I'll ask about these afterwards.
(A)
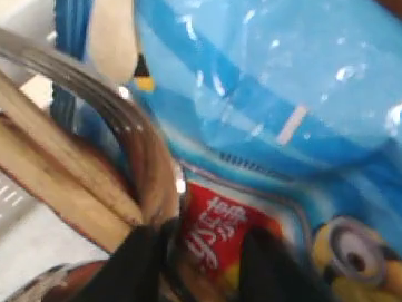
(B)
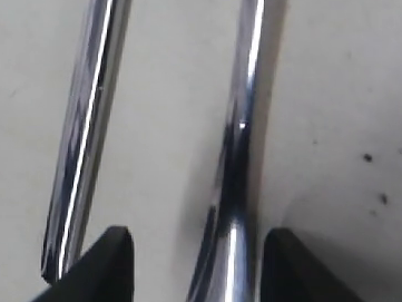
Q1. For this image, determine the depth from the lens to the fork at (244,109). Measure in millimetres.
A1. 112 millimeters

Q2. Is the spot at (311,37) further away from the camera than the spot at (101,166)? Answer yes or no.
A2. no

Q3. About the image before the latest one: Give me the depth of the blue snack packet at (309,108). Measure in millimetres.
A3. 87 millimeters

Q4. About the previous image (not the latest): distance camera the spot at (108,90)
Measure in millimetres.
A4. 103 millimeters

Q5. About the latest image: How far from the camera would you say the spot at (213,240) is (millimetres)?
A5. 125 millimeters

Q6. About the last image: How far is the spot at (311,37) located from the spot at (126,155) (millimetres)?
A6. 56 millimeters

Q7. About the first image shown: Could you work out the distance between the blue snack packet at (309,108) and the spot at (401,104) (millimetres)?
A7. 13 millimeters

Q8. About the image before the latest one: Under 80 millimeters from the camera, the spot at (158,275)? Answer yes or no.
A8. no

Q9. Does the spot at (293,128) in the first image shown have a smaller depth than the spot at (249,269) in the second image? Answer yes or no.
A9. yes

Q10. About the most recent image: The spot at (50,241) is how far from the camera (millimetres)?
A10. 157 millimeters

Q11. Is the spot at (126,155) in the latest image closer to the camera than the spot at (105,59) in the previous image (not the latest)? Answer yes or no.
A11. no

